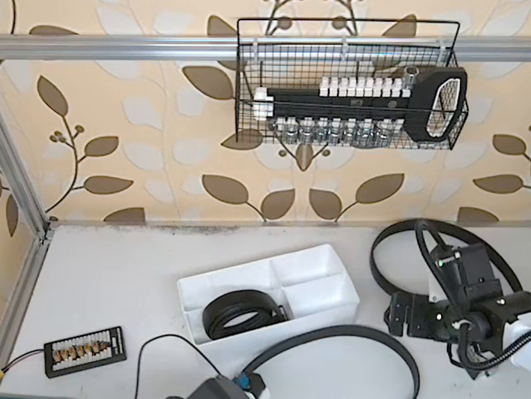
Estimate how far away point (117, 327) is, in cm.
104.0
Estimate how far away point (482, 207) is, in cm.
123.7
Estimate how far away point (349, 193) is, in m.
1.199
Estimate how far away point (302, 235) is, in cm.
121.9
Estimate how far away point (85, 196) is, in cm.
120.9
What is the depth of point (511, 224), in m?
1.246
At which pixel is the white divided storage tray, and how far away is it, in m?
(311, 283), 1.045 m
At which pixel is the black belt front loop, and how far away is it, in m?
(221, 316), 0.952 m
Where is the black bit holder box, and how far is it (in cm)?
(88, 350), 100.3 cm
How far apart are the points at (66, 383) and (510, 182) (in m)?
0.983
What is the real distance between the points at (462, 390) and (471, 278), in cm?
34.2
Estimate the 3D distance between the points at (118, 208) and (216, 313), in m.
0.428
